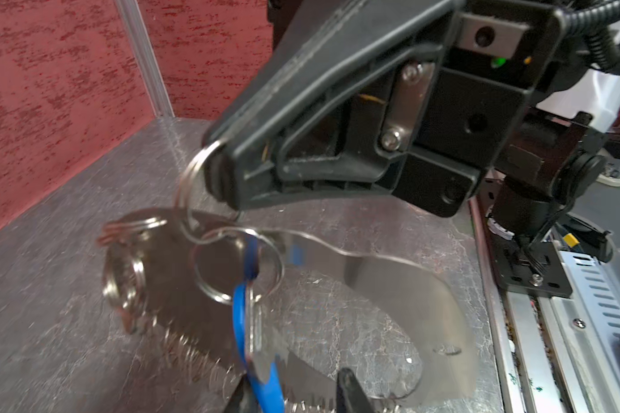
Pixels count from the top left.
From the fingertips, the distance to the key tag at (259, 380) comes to 18 millimeters.
